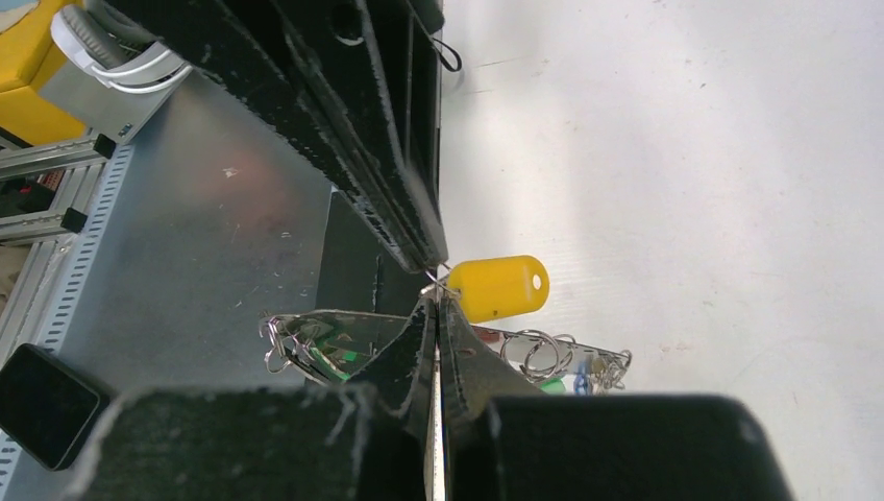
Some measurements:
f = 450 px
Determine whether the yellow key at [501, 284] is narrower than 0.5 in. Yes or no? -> No.
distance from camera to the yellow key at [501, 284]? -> Approximately 0.177 m.
